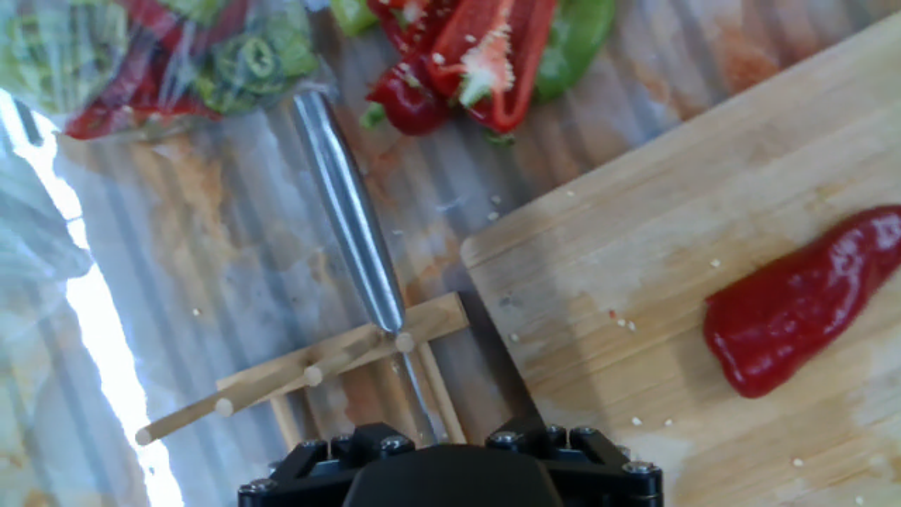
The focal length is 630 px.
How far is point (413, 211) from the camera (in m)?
0.381
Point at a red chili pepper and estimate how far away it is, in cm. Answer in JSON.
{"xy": [777, 316], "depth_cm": 31.5}
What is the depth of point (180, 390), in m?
0.410
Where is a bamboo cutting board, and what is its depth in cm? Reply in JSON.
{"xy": [714, 199], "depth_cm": 33.7}
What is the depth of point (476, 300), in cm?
37.6
